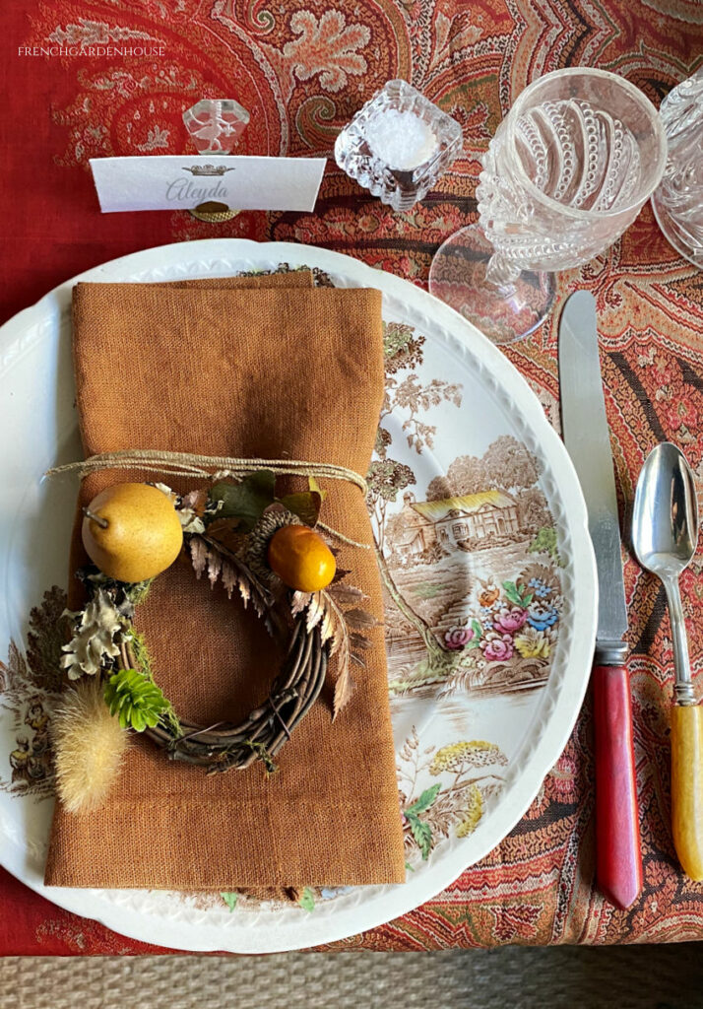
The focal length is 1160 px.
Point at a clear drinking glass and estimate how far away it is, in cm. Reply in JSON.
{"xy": [550, 197], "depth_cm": 45.0}
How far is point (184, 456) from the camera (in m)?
0.418
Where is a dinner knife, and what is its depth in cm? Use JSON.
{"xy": [609, 598], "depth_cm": 44.7}
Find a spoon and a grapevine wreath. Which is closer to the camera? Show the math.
Spoon: pixel (669, 563), depth: about 45.4 cm
Grapevine wreath: pixel (228, 557), depth: about 40.0 cm
Compare the depths: 40.0 < 45.4
Closer: grapevine wreath
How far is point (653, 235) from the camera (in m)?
0.488
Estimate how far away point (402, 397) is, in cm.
45.1
